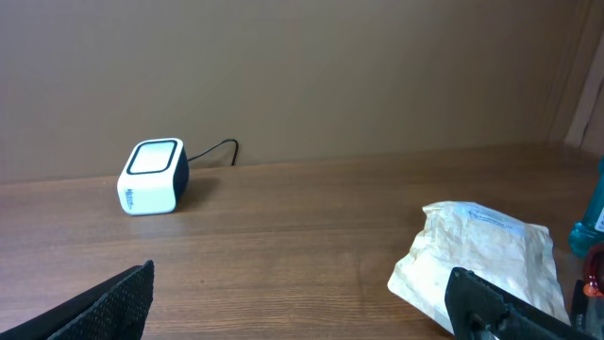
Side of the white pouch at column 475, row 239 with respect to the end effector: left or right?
Right
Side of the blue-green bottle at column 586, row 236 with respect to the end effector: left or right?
Right
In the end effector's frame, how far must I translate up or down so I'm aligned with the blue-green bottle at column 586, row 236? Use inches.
Down: 5.2in
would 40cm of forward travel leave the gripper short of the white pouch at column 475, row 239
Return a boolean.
False
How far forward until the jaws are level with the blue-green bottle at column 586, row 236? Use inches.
~7.9in
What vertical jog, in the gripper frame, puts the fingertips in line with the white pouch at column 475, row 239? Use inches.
Down: 5.4in
